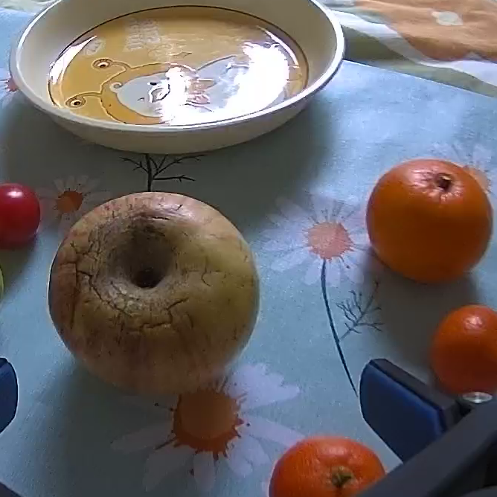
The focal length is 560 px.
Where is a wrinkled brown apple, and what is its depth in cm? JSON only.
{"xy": [153, 291], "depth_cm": 17.7}
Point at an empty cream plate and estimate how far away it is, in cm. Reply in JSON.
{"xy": [326, 33], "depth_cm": 32.2}
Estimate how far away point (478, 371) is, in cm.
18.3
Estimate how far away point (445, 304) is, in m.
0.228
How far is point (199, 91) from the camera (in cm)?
32.4
